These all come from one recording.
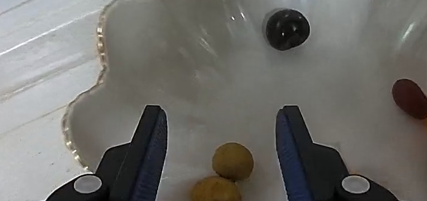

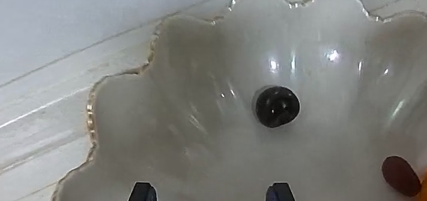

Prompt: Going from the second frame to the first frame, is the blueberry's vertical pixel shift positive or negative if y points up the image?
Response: positive

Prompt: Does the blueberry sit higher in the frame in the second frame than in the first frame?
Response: no

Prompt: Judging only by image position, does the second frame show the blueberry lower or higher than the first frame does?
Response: lower

